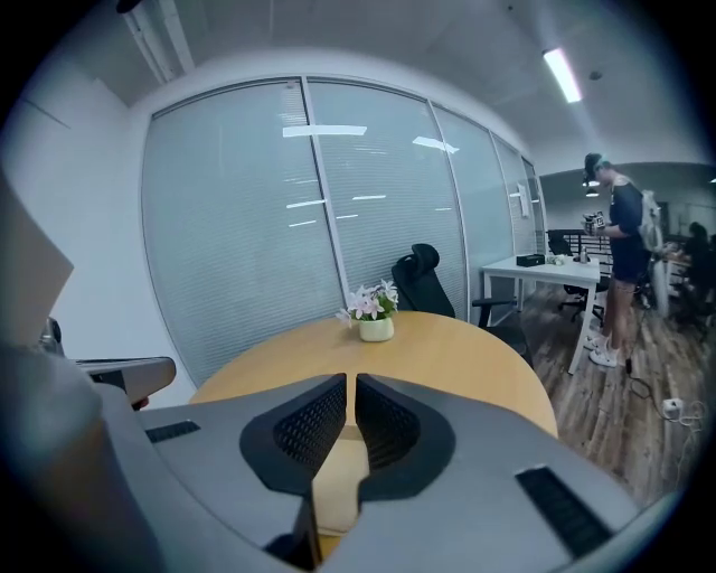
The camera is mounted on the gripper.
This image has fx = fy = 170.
### Distance from the spot at pixel 229,294 to the spot at pixel 396,316 in inches? Format: JSON
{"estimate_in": 33.1}

### Please tell me the depth of the spot at pixel 470,315 as seen from the camera. Give it in inches. Format: JSON
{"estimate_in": 54.8}

### Depth difference? the spot at pixel 477,169 vs. the spot at pixel 229,294. Give it in inches. Format: JSON
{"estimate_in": 18.4}

### depth check: the spot at pixel 255,280 vs the spot at pixel 462,307, which is farther
Format: JSON
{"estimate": "spot at pixel 462,307"}

